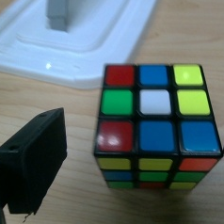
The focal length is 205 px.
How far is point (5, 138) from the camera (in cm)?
15.8
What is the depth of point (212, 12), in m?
0.24
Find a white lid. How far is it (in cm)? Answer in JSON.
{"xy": [67, 41], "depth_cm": 20.7}
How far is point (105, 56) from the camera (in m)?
0.19
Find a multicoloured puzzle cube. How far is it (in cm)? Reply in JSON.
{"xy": [156, 125], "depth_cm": 9.6}
